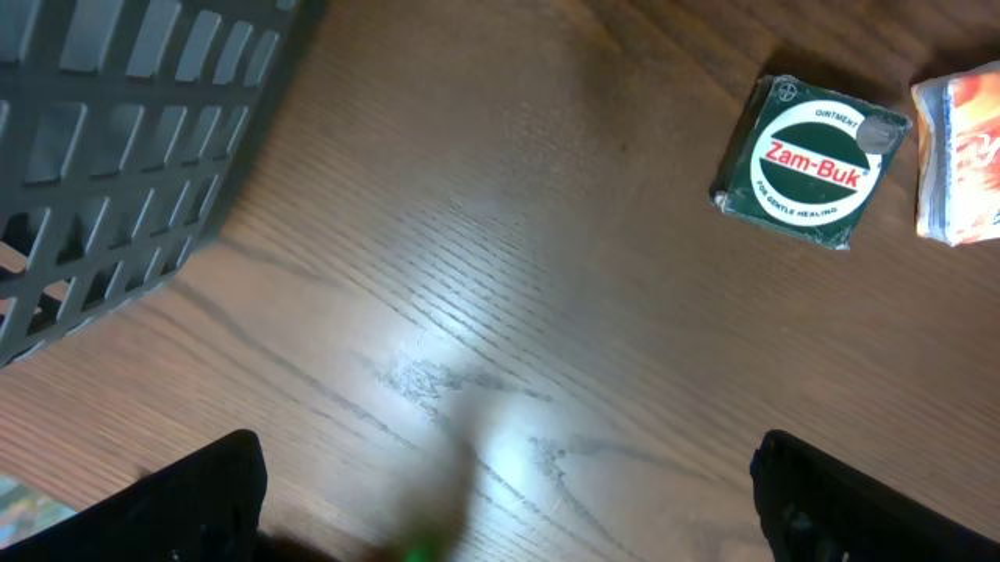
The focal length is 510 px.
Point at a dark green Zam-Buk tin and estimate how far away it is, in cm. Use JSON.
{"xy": [803, 169], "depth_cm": 22.9}
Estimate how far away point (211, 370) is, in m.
0.331
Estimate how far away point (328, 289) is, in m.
0.305
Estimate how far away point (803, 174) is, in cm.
23.0
